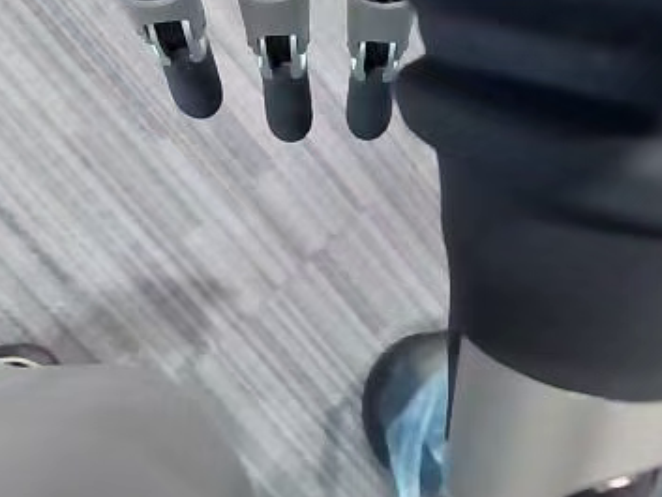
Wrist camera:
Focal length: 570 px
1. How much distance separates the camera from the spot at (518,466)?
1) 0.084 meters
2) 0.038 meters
1) 0.084 meters
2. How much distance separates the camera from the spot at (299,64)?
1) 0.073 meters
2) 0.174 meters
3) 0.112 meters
2) 0.174 meters
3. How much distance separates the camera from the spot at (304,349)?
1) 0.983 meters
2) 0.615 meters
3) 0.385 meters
2) 0.615 meters
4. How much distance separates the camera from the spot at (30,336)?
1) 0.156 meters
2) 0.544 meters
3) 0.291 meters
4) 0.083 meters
2) 0.544 meters
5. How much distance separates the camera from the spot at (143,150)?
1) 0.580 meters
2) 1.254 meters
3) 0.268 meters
1) 0.580 meters
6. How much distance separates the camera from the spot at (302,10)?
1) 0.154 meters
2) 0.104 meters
1) 0.154 meters
